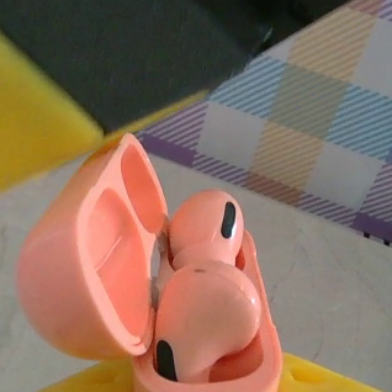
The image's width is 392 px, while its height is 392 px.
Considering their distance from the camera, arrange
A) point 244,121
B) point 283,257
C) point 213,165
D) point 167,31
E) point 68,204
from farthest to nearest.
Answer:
point 213,165 > point 244,121 > point 283,257 > point 167,31 > point 68,204

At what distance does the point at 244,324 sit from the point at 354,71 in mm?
626

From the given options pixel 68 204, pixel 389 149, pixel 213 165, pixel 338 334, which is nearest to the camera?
pixel 68 204

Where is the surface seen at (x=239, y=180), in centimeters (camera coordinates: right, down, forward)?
(6.9, -2.4, 75.7)

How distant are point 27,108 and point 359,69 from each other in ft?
2.026

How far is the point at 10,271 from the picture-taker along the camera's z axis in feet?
1.507

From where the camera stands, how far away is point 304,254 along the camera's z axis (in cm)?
58.7

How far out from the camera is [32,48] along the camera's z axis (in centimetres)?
7.7

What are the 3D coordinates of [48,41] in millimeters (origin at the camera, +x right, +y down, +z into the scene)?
(-24, -25, 78)

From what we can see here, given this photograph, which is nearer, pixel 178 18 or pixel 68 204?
pixel 68 204

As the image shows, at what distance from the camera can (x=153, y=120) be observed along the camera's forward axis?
9.0 cm

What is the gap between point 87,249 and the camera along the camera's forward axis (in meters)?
0.058

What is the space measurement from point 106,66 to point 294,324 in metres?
0.447

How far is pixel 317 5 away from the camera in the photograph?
0.098 meters

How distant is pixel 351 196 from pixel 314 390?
0.678 meters

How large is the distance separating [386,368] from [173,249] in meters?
0.456

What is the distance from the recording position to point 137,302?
0.071m

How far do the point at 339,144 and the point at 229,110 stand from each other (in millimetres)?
164

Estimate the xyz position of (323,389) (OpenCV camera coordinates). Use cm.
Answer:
(1.9, 2.8, 7.0)

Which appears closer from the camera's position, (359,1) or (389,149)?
(359,1)

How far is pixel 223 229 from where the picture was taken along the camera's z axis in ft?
0.275

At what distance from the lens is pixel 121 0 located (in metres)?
0.083

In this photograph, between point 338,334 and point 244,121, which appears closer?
point 338,334
